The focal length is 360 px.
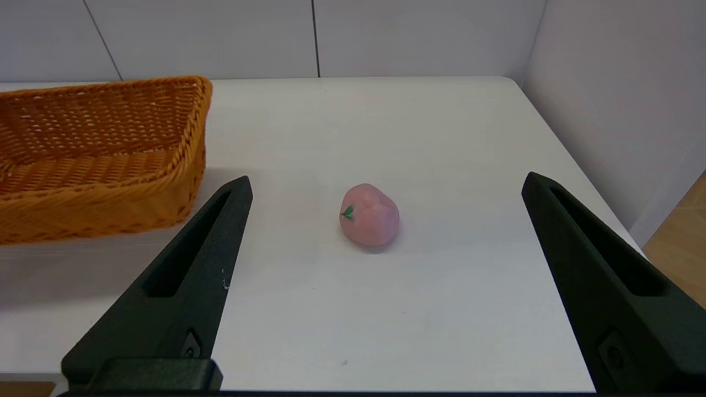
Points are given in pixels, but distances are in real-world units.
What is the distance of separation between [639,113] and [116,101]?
1.865 ft

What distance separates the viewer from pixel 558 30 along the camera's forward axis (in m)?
0.54

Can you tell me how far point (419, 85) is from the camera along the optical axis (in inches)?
24.70

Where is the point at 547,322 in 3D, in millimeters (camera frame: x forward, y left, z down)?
(272, -149, 94)

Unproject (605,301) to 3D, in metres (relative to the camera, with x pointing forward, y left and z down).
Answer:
(0.079, -0.057, 0.023)

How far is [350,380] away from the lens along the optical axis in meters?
0.24

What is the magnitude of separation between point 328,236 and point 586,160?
36.8cm

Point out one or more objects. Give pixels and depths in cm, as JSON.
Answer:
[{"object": "toy peach", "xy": [369, 215], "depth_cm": 30.8}]

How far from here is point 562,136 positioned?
1.738 feet

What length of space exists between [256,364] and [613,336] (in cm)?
23.6

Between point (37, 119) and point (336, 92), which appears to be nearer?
point (37, 119)

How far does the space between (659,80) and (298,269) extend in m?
0.41

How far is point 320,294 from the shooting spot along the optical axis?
299mm

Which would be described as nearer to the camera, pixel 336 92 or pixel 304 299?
pixel 304 299

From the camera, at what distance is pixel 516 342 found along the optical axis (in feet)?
0.86

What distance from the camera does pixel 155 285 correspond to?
7.9 cm

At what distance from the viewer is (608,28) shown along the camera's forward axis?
16.98 inches

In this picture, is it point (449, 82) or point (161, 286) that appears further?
point (449, 82)
